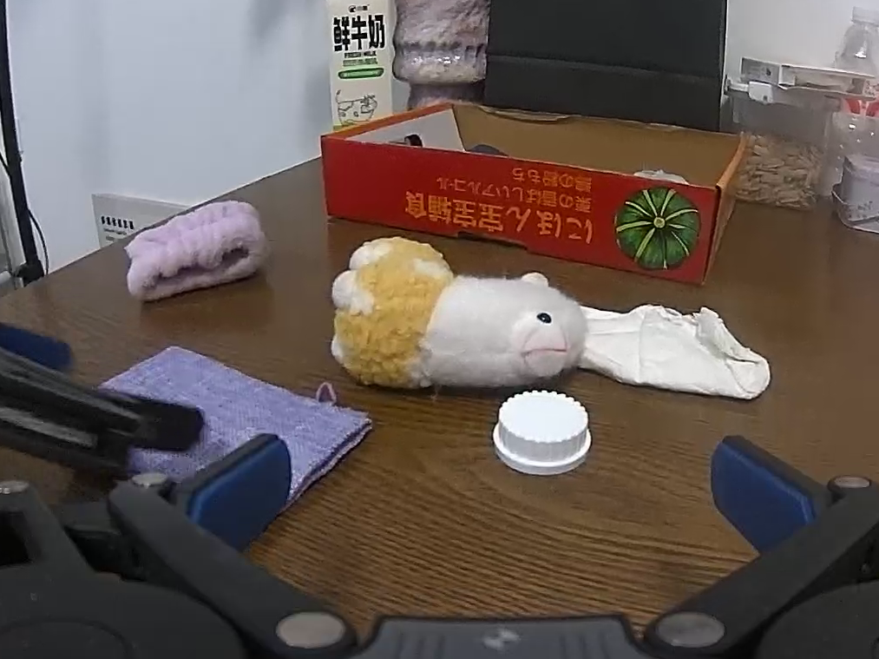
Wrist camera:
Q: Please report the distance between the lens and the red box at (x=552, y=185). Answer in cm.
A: 44.5 centimetres
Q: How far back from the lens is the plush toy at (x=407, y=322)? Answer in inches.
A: 11.1 inches
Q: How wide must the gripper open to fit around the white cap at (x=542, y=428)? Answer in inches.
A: 1.5 inches
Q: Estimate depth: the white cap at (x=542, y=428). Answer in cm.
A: 25.6 centimetres
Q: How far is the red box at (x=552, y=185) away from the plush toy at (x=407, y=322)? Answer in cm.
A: 20.0 centimetres
